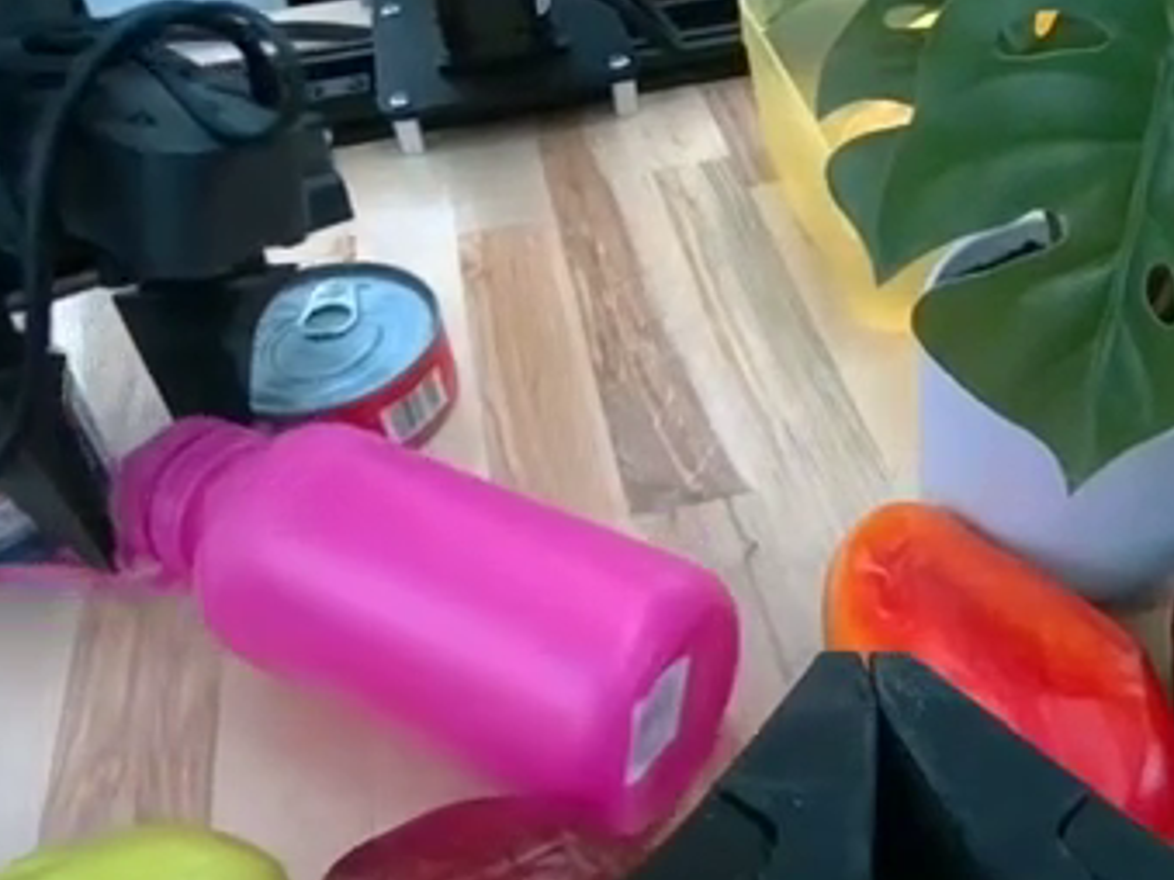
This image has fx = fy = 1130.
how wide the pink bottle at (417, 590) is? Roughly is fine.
Approximately 6 cm.
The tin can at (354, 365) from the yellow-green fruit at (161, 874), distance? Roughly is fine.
Approximately 20 cm.
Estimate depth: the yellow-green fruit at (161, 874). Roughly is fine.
23 cm from the camera.
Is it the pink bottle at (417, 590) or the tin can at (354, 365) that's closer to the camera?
The nearer one is the pink bottle.
